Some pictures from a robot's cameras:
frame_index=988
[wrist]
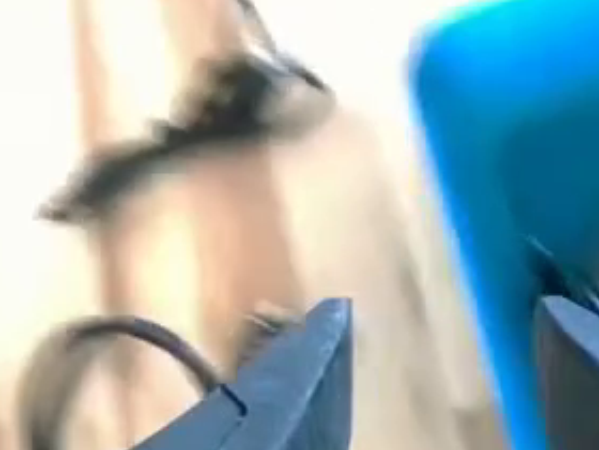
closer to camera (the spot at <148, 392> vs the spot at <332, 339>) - the spot at <332, 339>
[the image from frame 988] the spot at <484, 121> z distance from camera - 233 millimetres
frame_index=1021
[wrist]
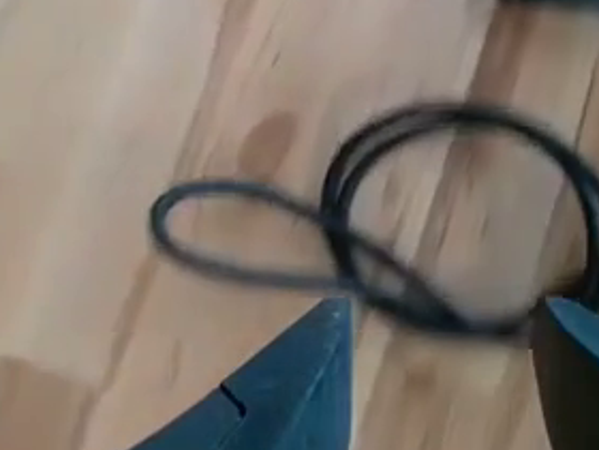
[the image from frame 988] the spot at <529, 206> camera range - 233 millimetres
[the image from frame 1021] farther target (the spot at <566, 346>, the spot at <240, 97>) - the spot at <240, 97>
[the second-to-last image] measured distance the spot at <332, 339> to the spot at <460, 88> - 146 millimetres
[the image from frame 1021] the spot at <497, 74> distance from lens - 261 millimetres
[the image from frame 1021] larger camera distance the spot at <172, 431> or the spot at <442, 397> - the spot at <442, 397>
